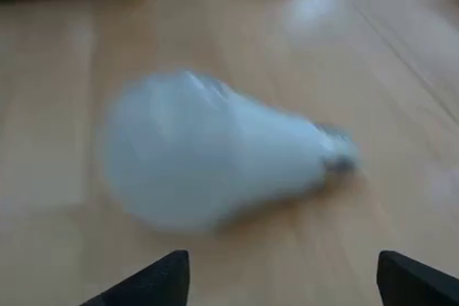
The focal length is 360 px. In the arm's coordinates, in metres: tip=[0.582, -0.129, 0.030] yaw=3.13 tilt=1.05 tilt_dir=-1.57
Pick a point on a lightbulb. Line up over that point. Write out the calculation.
Lightbulb: pixel (213, 144)
Spot straight below the gripper: (279, 301)
Gap right in the picture ≈ -0.024 m
Gap up in the picture ≈ 0.044 m
Picture right, in the arm's axes = (cos(yaw), sin(yaw)) = (cos(3.13), sin(3.13)) = (-1.000, 0.012)
Picture up, in the arm's axes = (-sin(yaw), cos(yaw)) = (-0.012, -1.000)
Move = gap right · picture right + gap up · picture up = -0.024 · (-1.000, 0.012) + 0.044 · (-0.012, -1.000) = (0.023, -0.044) m
Target = tip + move = (0.582, -0.129) + (0.023, -0.044) = (0.605, -0.173) m
Length of the move = √(0.023² + (-0.044)²) = 0.050 m
Already lined up (within 0.02 m)? 0.050 ≥ 0.02, so no
